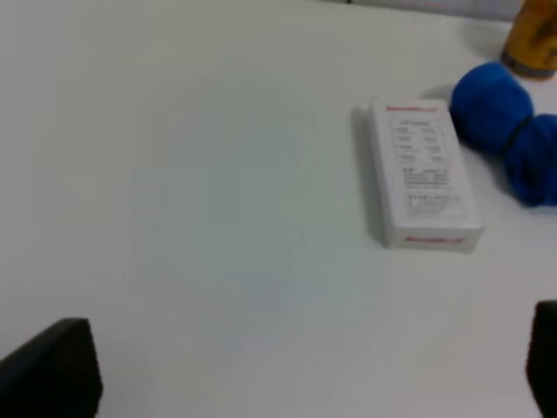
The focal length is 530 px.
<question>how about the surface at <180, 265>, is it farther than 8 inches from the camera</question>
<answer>yes</answer>
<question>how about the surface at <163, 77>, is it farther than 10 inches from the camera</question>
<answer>yes</answer>
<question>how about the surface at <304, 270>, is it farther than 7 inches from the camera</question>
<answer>yes</answer>
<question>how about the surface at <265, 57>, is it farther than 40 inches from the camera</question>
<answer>no</answer>
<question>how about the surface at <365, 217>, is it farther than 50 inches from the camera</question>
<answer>no</answer>
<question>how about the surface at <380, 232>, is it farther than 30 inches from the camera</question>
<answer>no</answer>
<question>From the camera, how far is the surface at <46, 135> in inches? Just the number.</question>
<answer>19.4</answer>
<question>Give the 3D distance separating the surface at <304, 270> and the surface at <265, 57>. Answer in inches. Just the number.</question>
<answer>10.5</answer>
